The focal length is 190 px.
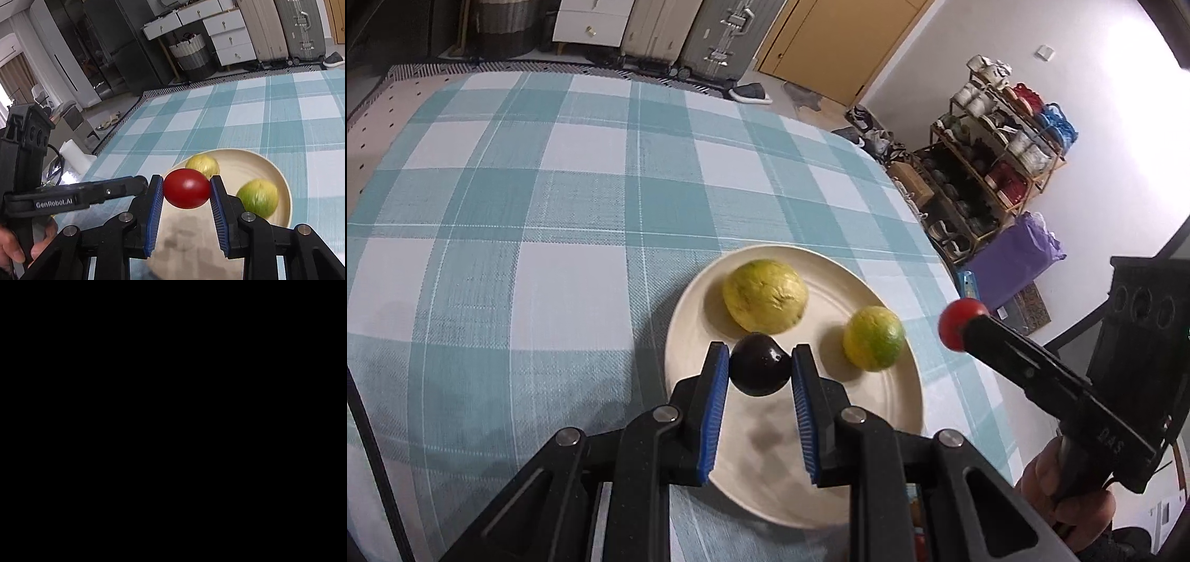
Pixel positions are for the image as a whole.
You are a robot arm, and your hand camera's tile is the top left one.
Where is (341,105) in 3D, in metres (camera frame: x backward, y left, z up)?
(-0.235, -0.304, 0.062)

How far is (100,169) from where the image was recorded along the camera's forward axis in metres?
0.460

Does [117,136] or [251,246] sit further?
[117,136]

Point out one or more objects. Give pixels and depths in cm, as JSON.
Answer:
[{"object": "plate", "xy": [284, 183], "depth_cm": 18.0}, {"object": "small red tomato", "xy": [187, 192], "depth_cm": 11.1}]

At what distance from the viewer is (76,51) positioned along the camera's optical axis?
241.2 centimetres

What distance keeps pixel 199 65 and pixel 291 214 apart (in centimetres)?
179.1

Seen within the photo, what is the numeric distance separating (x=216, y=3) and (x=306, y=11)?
75.3cm

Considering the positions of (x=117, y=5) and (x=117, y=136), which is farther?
(x=117, y=5)

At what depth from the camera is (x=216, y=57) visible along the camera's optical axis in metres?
1.720

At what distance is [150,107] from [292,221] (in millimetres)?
529

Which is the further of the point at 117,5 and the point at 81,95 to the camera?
the point at 81,95

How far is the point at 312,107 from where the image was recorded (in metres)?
0.273

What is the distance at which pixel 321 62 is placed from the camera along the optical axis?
109.5cm

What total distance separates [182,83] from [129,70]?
0.674 m

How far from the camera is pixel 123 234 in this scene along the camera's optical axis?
0.232 ft

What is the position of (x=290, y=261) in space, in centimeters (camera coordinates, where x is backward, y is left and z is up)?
(-5.5, -4.9, -5.2)

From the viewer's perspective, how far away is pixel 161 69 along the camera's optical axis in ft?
6.658

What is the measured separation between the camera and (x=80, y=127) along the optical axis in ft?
5.479
